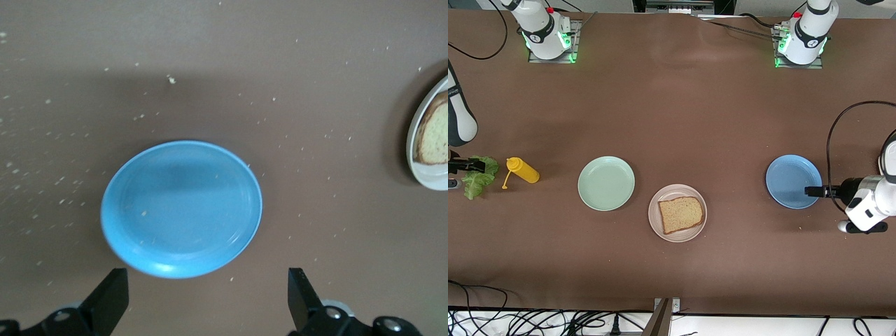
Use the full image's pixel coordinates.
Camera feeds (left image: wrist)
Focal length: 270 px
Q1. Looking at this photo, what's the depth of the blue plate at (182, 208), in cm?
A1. 35.3 centimetres

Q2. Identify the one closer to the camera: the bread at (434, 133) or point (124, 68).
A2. point (124, 68)

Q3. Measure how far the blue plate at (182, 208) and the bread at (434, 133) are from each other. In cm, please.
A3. 38.2 centimetres

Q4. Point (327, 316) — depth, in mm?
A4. 102 millimetres

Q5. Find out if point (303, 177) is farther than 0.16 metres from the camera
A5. yes

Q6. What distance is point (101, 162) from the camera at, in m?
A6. 0.315 metres

